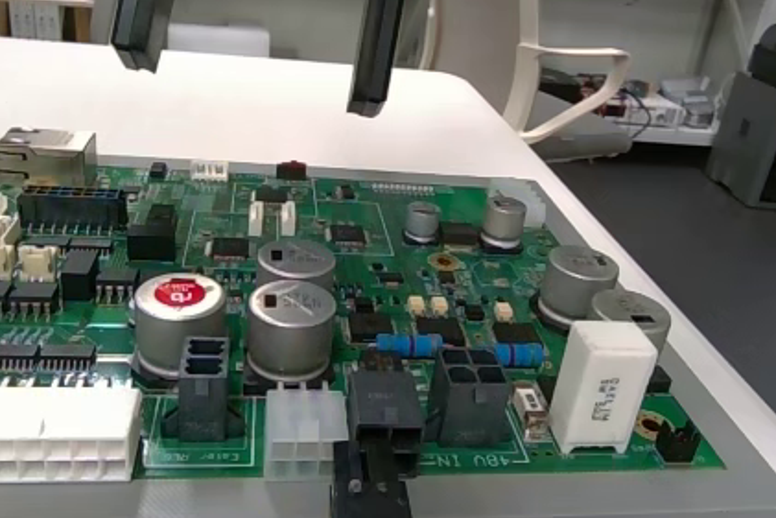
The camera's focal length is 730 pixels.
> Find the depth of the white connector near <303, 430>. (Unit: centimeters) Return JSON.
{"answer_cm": 12.5}
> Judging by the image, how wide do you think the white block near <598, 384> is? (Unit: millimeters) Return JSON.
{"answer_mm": 16}
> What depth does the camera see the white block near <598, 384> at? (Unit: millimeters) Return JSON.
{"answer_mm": 135}
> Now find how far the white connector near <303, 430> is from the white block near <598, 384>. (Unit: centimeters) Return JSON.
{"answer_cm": 5.5}
